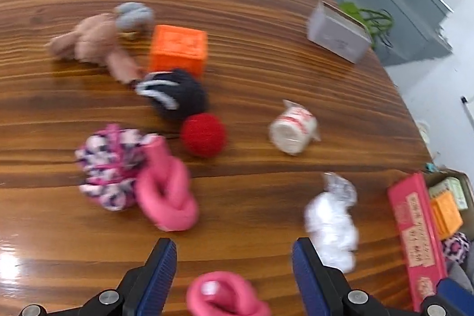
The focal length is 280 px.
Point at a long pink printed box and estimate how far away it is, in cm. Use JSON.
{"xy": [422, 253], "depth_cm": 26.3}
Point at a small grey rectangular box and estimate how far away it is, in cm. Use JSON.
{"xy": [333, 30], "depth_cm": 41.6}
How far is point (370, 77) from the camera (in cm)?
46.4
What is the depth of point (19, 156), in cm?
20.0
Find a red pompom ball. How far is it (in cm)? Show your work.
Position in the image: (203, 135)
Edges: (192, 115), (215, 155)
Span in pixels = √((215 − 192)² + (155 − 115)²) = 46 px
Real span ≈ 4.1 cm
Distance from the camera = focal length × real span ÷ span in pixels = 280 × 4.1 ÷ 46 = 25.0 cm
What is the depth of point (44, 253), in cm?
17.6
